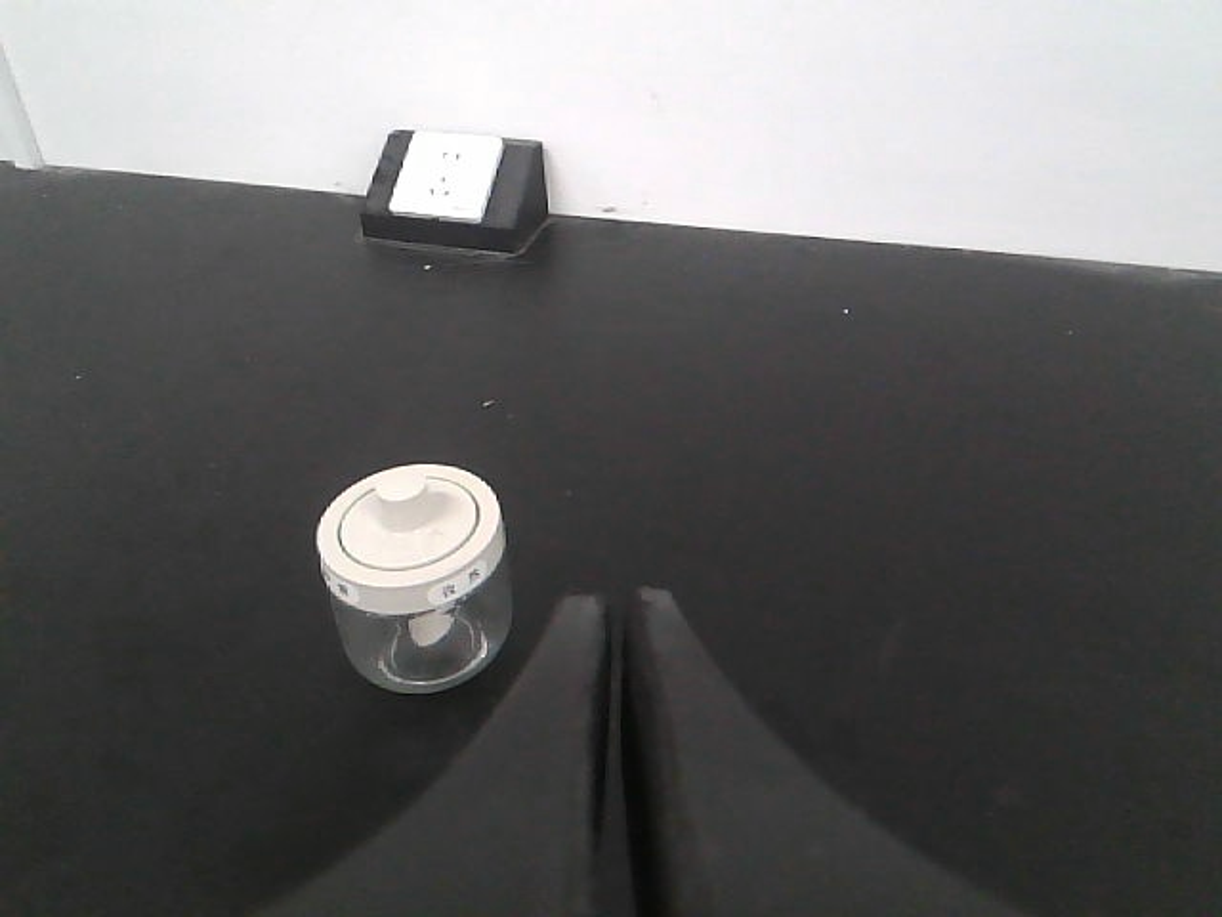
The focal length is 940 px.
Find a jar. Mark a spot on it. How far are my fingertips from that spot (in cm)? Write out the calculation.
Where the fingertips would meet: pixel (611, 662), depth ≈ 12.0 cm
Jar: pixel (413, 535), depth ≈ 40.1 cm
Ahead = object depth − fingertip depth = 40.1 − 12.0 = 28.1 cm
Right of the fingertips ≈ -8.4 cm
Down from the fingertips ≈ 1.6 cm
Distance = √(ahead² + right² + down²) = √(28.1² + (-8.4)² + 1.6²) = 29.4 cm
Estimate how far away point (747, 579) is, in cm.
49.1
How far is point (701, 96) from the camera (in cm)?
77.7
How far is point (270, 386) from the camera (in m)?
0.65
